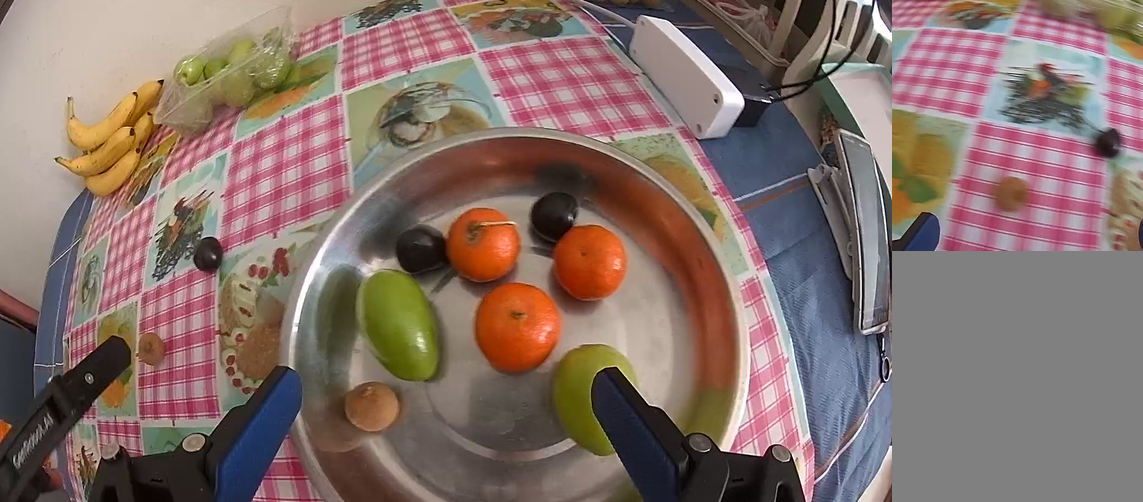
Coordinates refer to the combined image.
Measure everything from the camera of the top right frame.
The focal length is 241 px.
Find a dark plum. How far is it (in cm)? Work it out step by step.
Position in the image: (1108, 142)
Edges: (1107, 128), (1107, 158)
Span in pixels = 158 − 128 = 30 px
Real span ≈ 2.5 cm
Distance from the camera = focal length × real span / span in pixels = 241 × 2.5 / 30 = 20.1 cm
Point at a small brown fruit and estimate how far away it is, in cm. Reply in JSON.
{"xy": [1009, 193], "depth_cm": 16.7}
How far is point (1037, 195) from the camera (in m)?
0.190
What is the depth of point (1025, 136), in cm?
21.3
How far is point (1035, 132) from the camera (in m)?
0.215
